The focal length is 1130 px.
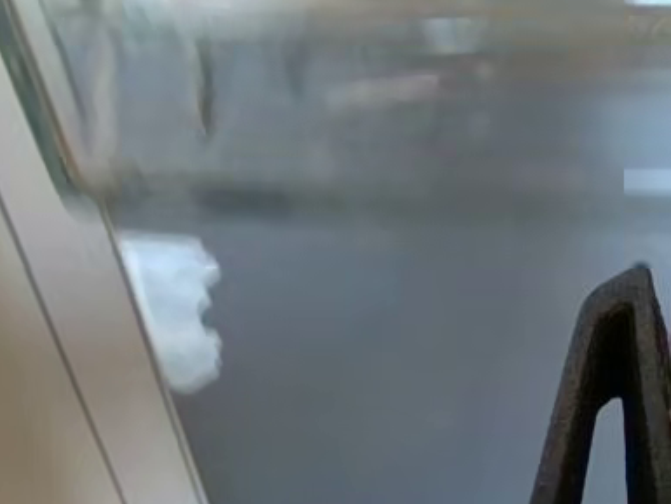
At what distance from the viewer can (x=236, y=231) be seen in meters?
0.494

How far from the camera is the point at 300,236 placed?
491mm

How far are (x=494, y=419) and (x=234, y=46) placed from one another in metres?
0.217

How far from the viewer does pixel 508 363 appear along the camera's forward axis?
0.515 meters

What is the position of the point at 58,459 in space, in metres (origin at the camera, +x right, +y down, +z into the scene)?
(-0.172, 0.134, 0.758)

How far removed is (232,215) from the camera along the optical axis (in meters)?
0.491

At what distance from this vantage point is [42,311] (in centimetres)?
67.2

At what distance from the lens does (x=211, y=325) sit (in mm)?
534

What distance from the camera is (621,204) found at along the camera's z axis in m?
0.451

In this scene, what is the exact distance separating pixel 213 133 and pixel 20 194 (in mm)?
190

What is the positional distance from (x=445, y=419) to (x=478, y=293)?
8.4 cm

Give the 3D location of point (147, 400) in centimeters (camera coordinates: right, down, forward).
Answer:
(-10.9, 9.0, 70.5)

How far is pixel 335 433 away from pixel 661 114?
23.7cm

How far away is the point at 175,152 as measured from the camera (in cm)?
47.5

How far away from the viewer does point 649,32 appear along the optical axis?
16.15 inches

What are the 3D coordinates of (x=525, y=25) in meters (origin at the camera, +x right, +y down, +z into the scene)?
(0.072, -0.085, 0.422)
